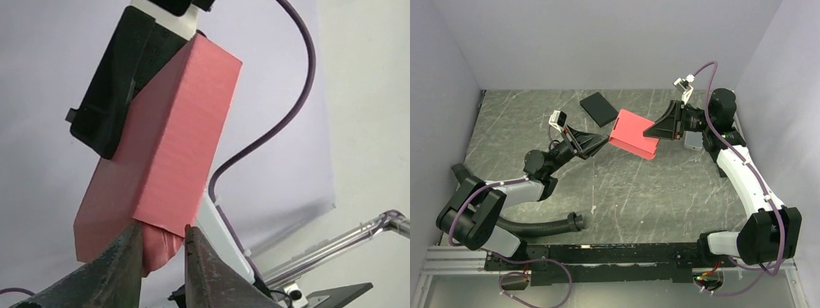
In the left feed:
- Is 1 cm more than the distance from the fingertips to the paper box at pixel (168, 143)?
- No
